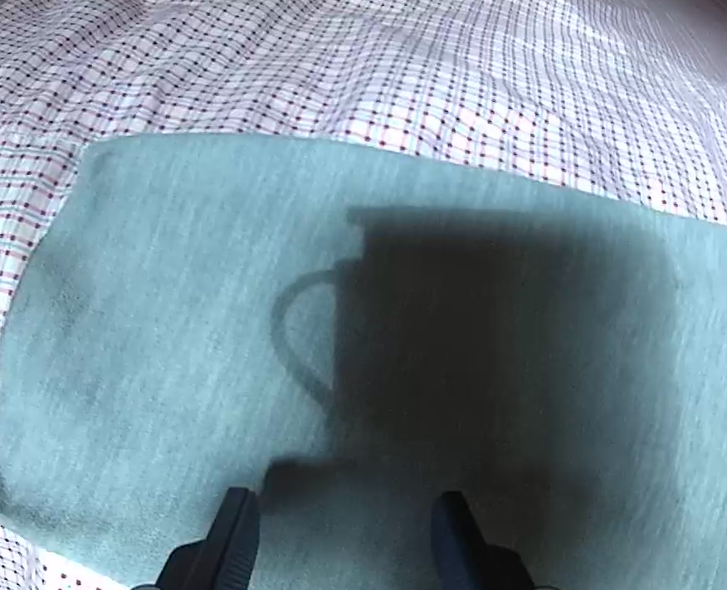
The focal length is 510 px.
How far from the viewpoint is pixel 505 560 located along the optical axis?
0.083 meters

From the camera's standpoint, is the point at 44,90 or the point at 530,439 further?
the point at 44,90

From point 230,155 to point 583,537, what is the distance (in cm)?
15.1

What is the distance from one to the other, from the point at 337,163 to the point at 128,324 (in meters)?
0.078

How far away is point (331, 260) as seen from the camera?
0.143m

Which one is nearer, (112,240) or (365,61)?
(112,240)

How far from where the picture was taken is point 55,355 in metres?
0.124

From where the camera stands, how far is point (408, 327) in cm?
13.7

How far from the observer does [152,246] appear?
0.141 m

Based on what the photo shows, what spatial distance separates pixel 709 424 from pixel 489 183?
10.4 cm

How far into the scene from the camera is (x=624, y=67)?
0.267 m

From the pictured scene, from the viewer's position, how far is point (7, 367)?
122mm

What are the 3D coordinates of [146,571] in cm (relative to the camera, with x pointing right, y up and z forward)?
(-5.6, -6.9, 10.8)

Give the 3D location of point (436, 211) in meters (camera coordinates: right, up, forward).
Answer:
(0.022, 0.025, 0.151)

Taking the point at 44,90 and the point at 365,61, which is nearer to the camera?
the point at 44,90

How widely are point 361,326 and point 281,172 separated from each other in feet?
0.177

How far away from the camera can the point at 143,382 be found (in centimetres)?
12.7

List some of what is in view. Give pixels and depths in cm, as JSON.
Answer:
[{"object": "pants", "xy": [445, 368], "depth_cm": 13.3}, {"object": "checked bedspread", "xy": [279, 79], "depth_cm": 18.9}]
